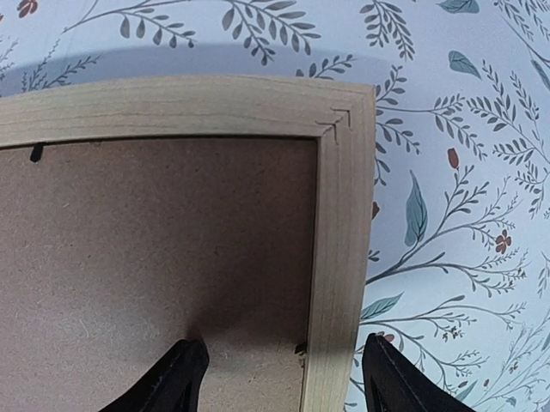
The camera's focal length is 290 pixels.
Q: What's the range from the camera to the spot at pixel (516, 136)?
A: approx. 12.2 cm
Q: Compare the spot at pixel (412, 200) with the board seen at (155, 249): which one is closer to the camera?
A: the board seen at (155, 249)
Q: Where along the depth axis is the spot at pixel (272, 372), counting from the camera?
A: approx. 9.9 cm
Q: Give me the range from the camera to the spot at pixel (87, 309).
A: approx. 8.9 cm
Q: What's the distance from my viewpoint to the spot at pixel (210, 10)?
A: approx. 9.7 cm
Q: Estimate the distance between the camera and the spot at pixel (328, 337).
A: approx. 9.2 cm
